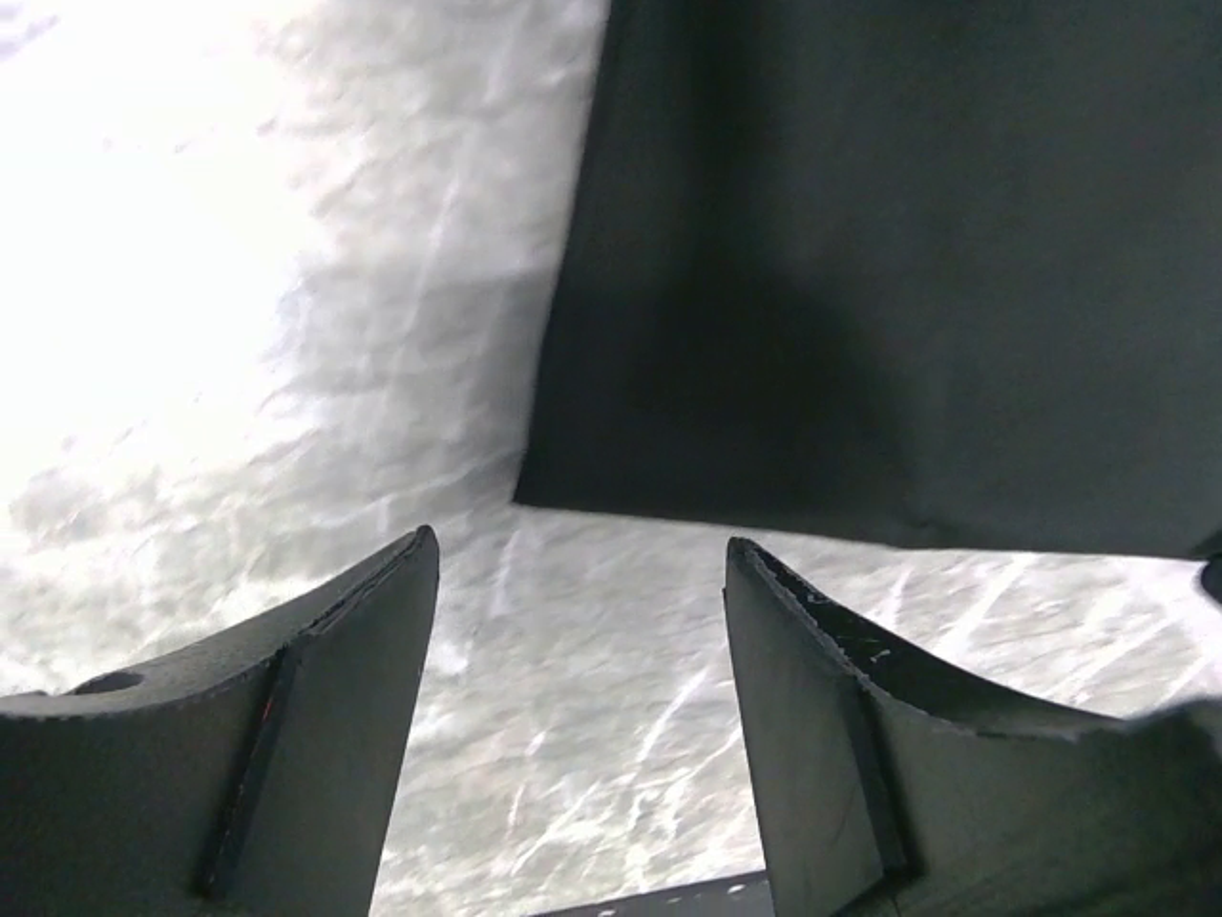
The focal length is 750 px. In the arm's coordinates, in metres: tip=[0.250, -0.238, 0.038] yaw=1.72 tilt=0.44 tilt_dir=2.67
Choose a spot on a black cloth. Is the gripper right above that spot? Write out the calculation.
Black cloth: pixel (888, 291)
Spot straight below the gripper: (551, 481)
Error right in the picture ≈ 0.074 m
Error up in the picture ≈ 0.041 m
Picture right, in the arm's axes = (cos(yaw), sin(yaw)) = (cos(1.72), sin(1.72)) = (-0.149, 0.989)
Picture up, in the arm's axes = (-sin(yaw), cos(yaw)) = (-0.989, -0.149)
Move = error right × picture right + error up × picture up = 0.074 × (-0.149, 0.989) + 0.041 × (-0.989, -0.149) = (-0.052, 0.067) m
Target = tip + move = (0.250, -0.238) + (-0.052, 0.067) = (0.198, -0.171) m
Distance to move = √((-0.052)² + 0.067²) = 0.085 m
Lined up (within 0.02 m)? 0.085 ≥ 0.02, so no
